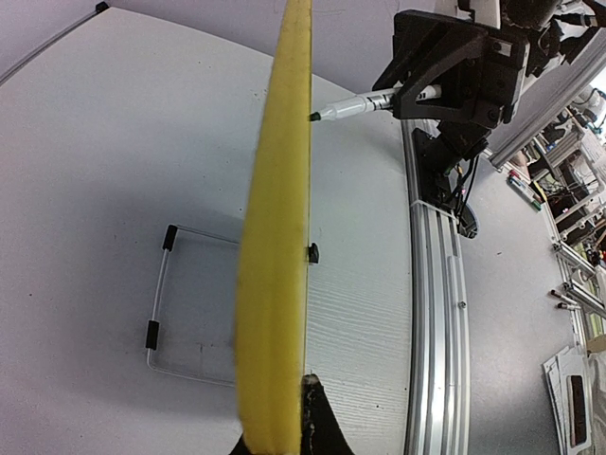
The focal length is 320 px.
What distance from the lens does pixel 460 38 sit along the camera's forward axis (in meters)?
0.160

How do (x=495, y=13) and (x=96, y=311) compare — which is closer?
(x=495, y=13)

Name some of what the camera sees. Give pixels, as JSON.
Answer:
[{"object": "clear wire stand", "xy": [190, 303]}]

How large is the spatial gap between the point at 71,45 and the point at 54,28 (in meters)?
0.114

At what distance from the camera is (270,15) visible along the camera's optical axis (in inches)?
22.76

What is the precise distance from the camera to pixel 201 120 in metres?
0.440

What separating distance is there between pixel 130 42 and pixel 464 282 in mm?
718

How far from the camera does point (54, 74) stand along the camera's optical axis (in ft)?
1.264

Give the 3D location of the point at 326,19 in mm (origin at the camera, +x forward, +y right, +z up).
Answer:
(558, 63, 405)

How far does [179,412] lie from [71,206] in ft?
0.812

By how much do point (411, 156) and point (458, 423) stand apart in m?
0.459

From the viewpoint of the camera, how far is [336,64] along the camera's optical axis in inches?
24.96

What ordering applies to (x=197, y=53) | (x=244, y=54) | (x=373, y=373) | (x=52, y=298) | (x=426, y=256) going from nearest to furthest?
(x=52, y=298) < (x=373, y=373) < (x=426, y=256) < (x=197, y=53) < (x=244, y=54)

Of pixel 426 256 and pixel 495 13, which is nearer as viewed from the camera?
pixel 495 13

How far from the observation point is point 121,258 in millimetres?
300

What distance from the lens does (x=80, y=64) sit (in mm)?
415

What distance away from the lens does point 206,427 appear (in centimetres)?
24.8

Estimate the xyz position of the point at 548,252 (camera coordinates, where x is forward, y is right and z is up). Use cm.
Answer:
(64.9, 65.2, -8.0)
